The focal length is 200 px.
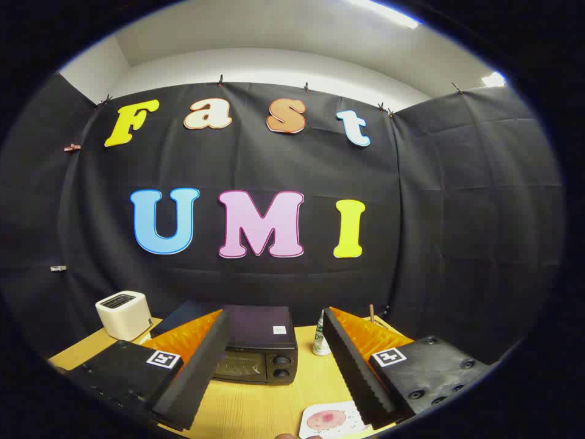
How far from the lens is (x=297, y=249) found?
873 mm

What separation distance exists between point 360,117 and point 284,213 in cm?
95.5

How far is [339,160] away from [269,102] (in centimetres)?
56.1

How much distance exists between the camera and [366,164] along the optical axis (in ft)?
3.504

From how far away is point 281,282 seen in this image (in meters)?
0.833

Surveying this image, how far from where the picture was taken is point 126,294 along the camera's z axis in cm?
53.4

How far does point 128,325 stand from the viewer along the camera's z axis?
1.258 feet

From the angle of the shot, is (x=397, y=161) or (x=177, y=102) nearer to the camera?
(x=177, y=102)

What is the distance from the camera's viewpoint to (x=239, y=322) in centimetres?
42.2

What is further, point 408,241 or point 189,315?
point 408,241

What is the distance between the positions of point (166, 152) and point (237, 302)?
875mm

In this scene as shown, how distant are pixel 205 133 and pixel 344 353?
1063mm

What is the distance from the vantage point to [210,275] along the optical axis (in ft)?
2.491

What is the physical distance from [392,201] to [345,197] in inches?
13.56

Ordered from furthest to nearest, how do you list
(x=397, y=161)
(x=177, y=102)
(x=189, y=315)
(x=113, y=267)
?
(x=397, y=161) → (x=177, y=102) → (x=113, y=267) → (x=189, y=315)

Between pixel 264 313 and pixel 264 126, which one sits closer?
pixel 264 313

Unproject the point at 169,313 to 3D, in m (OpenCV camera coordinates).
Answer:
(-0.549, 0.479, 0.676)

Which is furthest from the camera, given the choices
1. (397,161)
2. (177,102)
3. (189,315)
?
(397,161)

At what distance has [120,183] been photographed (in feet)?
2.278

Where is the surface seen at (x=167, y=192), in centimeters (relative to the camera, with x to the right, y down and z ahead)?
(-55.4, -14.6, 75.9)

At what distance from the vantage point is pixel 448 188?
2.791 ft

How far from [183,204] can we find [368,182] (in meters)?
0.946

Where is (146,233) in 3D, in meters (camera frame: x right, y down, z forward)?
(-0.636, 0.065, 0.705)
